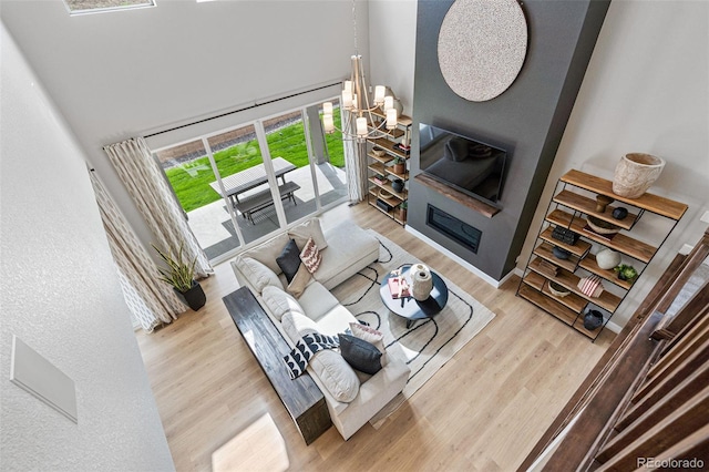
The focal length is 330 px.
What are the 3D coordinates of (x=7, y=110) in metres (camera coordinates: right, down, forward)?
(-1.43, -0.52, 1.36)

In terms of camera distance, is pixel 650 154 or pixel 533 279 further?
pixel 533 279

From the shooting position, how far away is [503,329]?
14.0 feet

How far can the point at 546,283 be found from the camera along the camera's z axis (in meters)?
4.34

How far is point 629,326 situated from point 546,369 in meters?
1.48

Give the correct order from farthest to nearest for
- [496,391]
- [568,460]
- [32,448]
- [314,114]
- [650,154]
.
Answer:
[314,114]
[496,391]
[650,154]
[568,460]
[32,448]

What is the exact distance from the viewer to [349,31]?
5.12 m

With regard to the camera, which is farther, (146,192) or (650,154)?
(146,192)

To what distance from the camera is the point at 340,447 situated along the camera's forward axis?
11.0 ft

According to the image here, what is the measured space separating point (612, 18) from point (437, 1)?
1.71 metres

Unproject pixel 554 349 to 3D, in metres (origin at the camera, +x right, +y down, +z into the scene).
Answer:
(2.42, 1.37, 4.01)

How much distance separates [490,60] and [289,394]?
3933 millimetres

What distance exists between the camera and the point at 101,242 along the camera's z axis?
2.69 metres

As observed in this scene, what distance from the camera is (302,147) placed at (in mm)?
6598

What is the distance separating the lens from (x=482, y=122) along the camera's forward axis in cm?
392

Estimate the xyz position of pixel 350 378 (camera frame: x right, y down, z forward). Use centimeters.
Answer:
(-4, 131, 305)

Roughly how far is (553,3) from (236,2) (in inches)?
136

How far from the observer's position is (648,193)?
3.21 metres

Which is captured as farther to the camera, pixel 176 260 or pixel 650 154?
pixel 176 260

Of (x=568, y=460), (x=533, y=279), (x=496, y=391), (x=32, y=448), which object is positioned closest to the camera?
(x=32, y=448)

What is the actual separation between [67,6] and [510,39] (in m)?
4.30

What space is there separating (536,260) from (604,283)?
749 mm

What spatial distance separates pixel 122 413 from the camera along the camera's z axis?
1.19 m
